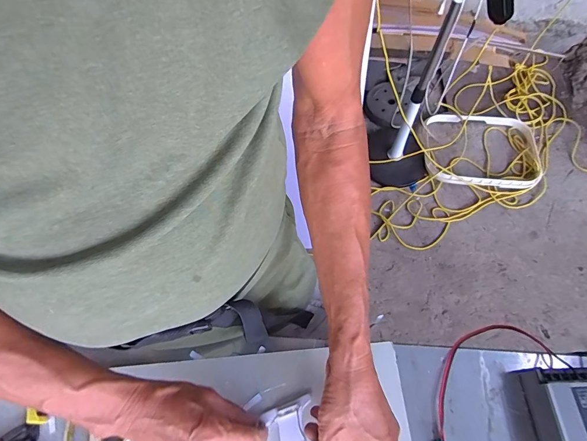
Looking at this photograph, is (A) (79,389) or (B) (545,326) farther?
(B) (545,326)

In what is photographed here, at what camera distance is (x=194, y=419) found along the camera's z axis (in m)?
0.332

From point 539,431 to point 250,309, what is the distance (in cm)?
34.4

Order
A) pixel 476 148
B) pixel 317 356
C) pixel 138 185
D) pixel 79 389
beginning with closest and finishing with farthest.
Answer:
pixel 138 185, pixel 79 389, pixel 317 356, pixel 476 148

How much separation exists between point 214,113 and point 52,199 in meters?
0.109

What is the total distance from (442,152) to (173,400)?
1.401 meters

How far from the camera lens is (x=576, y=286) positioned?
4.042 feet

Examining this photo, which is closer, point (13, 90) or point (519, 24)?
point (13, 90)

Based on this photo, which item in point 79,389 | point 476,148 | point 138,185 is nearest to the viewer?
point 138,185

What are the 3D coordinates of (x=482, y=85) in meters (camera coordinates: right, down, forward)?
(0.793, -0.566, 1.495)

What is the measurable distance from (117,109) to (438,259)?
1.266m

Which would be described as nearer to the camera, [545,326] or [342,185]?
[342,185]

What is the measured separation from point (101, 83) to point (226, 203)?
0.125m

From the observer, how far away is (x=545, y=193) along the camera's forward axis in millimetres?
1364

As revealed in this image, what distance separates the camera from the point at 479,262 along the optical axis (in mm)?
1276

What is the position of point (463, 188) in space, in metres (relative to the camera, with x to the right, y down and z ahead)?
(0.663, -0.124, 1.389)

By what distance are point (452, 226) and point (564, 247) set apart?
0.404m

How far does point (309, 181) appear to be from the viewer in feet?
1.183

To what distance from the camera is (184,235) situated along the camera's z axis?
260 mm

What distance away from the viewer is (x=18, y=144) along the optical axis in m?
0.199

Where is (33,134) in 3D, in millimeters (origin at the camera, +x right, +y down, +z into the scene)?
(-138, -46, 195)

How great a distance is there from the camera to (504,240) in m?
1.310

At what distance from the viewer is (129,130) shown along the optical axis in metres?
0.200
